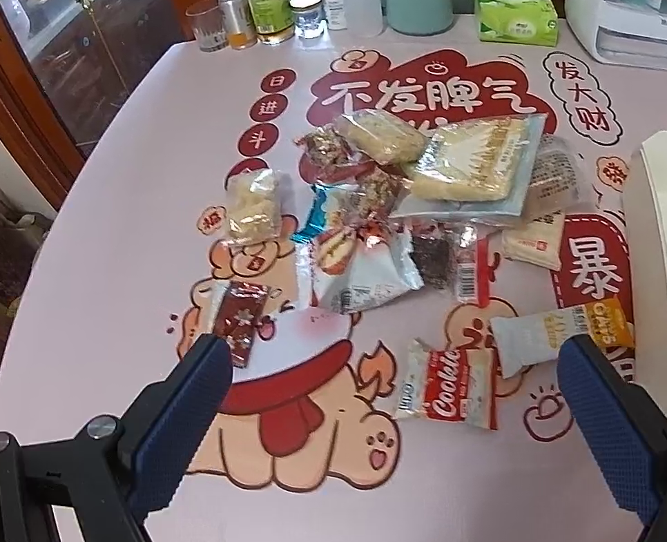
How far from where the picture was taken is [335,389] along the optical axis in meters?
0.341

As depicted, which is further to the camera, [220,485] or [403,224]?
[403,224]

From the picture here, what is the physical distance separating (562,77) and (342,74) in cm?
32.3

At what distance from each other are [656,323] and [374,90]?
0.446 meters

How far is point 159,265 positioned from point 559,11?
0.754m

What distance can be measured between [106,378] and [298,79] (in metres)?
0.474

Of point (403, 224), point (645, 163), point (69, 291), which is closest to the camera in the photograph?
point (645, 163)

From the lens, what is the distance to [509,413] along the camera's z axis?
0.302 meters

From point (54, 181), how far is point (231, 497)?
1.255 m

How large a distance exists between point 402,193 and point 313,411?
0.215 meters

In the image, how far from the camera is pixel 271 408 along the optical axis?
1.124 feet

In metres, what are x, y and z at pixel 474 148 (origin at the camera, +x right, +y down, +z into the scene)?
(0.129, -0.112, 0.364)

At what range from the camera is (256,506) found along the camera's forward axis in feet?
0.989

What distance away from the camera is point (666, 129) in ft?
1.363

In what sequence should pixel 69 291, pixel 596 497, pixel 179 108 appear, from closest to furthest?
pixel 596 497
pixel 69 291
pixel 179 108

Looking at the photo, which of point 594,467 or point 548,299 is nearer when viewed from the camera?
point 594,467

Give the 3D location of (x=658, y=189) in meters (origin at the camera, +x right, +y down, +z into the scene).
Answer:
(0.356, -0.082, 0.362)

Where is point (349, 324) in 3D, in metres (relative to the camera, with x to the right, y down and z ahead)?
(0.013, 0.046, 0.370)

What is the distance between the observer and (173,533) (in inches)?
11.68

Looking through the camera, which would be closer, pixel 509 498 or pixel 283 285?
pixel 509 498

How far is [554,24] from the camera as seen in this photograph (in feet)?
1.651

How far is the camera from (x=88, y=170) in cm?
56.4

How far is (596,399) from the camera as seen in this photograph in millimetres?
83
